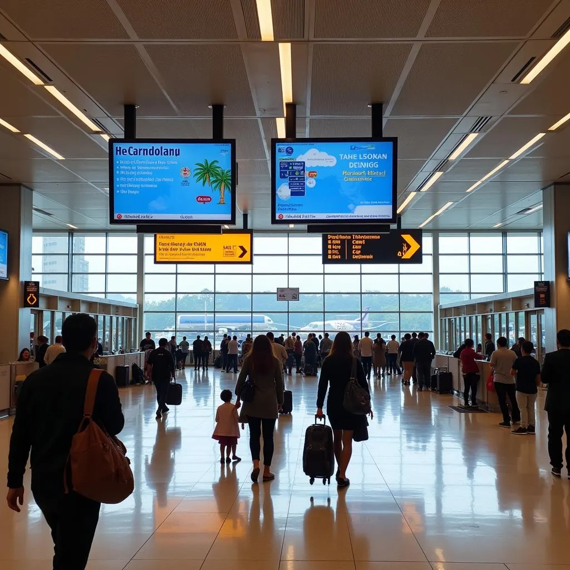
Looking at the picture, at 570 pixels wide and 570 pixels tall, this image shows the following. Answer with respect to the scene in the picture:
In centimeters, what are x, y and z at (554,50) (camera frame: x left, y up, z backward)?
(-333, 289, -766)

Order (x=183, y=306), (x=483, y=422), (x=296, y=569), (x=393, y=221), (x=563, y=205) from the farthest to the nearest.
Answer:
1. (x=183, y=306)
2. (x=563, y=205)
3. (x=483, y=422)
4. (x=393, y=221)
5. (x=296, y=569)

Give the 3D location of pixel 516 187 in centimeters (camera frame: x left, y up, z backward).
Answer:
(-626, 264, -1677)

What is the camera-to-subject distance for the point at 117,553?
14.9 feet

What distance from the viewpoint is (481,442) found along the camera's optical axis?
30.1 ft

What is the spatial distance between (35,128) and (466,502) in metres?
9.44

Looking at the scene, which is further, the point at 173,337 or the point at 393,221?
the point at 173,337

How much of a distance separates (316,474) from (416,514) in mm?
1108

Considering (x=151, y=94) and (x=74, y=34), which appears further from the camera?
(x=151, y=94)

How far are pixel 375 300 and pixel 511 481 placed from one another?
22.7 meters

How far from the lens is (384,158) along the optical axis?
8062 mm

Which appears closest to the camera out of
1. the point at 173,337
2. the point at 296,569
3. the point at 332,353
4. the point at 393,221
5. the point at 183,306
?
the point at 296,569

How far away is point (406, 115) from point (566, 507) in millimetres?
6625

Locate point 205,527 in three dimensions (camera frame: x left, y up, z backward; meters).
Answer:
(0.67, -2.02, -5.16)

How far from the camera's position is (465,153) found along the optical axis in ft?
42.2

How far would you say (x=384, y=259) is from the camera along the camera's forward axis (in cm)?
1574

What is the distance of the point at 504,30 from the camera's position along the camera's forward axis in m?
7.00

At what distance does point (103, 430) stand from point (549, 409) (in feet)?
18.6

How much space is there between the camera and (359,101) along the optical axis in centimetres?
946

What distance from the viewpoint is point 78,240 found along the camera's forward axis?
29.4 meters

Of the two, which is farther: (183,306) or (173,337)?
(183,306)

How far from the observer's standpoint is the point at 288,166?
8.20 m

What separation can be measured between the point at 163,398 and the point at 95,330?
9.36 meters
